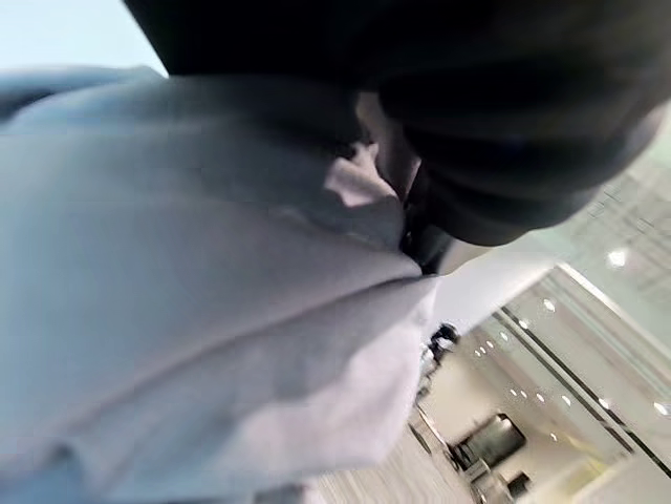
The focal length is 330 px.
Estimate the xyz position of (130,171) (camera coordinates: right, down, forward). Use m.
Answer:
(-0.053, -0.025, 0.082)

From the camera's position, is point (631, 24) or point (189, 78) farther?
point (189, 78)

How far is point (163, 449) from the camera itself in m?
0.081

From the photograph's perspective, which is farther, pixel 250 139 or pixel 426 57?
pixel 250 139

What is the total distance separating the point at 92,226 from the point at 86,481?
0.059m

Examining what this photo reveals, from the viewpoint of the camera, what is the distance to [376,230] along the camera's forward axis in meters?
0.095

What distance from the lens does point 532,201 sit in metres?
0.077

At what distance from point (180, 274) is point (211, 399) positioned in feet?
0.106

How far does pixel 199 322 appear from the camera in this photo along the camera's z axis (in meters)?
0.078

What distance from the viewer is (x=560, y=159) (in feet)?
0.210

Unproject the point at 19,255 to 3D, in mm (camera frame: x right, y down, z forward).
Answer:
(-75, -4, 76)

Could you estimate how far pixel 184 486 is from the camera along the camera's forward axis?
0.270 feet

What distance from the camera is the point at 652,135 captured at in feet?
0.207

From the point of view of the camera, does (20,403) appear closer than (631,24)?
No

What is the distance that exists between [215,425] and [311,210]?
60 mm

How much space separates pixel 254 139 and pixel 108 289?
0.050 m

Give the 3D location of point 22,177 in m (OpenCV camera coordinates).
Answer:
(-0.084, -0.024, 0.085)

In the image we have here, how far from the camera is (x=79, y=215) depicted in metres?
0.077

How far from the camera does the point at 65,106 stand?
0.088 m

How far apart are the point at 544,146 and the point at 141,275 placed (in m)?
0.090

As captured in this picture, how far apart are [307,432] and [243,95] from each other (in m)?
0.091
